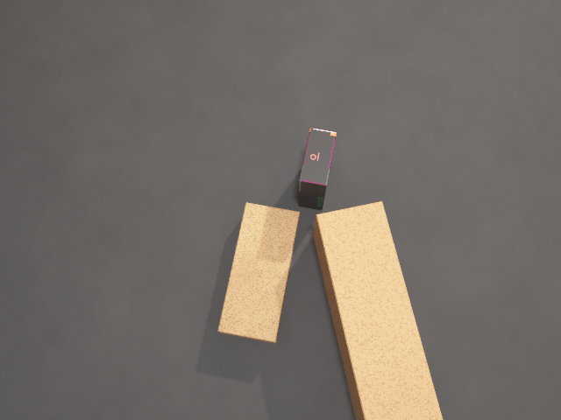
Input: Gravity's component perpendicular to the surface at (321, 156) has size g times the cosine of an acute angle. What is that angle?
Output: 0 deg
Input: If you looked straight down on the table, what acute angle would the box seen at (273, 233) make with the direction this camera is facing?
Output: 15 deg
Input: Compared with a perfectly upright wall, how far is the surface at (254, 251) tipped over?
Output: 90 deg
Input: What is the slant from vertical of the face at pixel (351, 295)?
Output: 90 deg
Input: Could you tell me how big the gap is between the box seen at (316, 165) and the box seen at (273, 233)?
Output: 0.5 inches
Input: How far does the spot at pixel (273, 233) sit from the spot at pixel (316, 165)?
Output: 2.9 inches
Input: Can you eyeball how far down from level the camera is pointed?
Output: 73 deg
